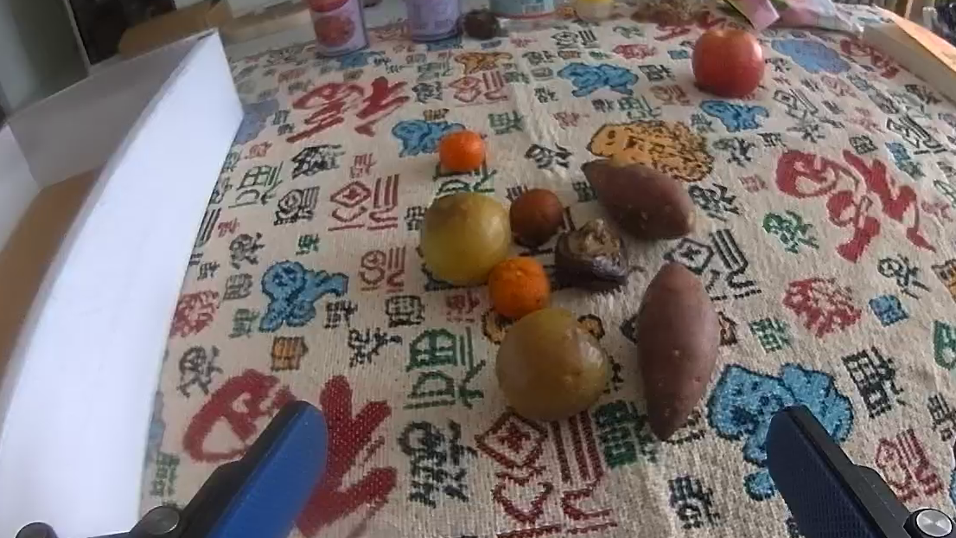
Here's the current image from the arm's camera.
Is the red apple or the dark wrinkled fruit near (590, 258) longer in real life?
Answer:
the red apple
To be placed on the small brown round fruit near (538, 215), does the red apple have to go down or up in the frame?
Answer:
down
Pick the red apple as your reference: is the small brown round fruit near (538, 215) to the left or to the right in the frame?
Answer:
left
Looking at the picture, would you say the red apple is left or right of the yellow-green fruit near (465, 234)?
Answer:
right
With the camera as the reference point, is the red apple farther or closer than the dark wrinkled fruit near (590, 258)?
Answer:
farther
Given the location of the yellow-green fruit near (465, 234), what camera-frame translation (left/right, up/down, forward/back) would bring the dark wrinkled fruit near (590, 258) to it? In m, please. Roughly is fine.
Answer:
left 0.06 m; up 0.01 m; back 0.00 m
